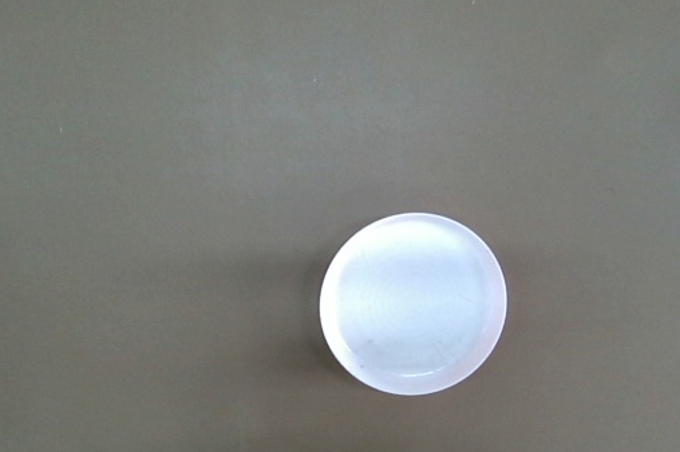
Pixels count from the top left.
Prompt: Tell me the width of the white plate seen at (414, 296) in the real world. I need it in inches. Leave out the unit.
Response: 7.3

